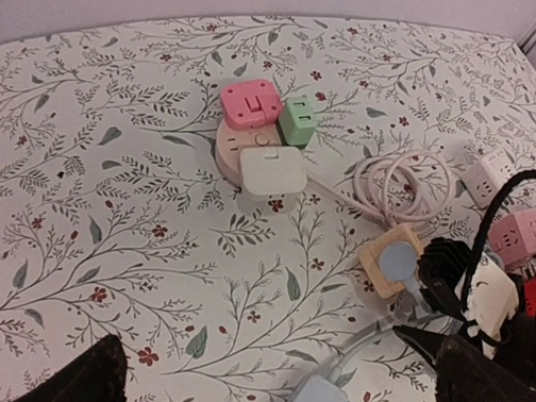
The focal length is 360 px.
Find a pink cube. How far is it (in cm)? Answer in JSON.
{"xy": [250, 103], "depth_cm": 39.7}
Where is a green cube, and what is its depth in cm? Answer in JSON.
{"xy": [298, 120], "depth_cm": 36.4}
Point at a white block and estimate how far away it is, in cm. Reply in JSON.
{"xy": [271, 170], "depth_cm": 36.3}
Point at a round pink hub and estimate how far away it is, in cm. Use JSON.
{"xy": [231, 144], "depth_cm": 38.7}
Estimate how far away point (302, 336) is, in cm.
33.3
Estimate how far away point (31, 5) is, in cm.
39.8
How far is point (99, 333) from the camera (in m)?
0.292
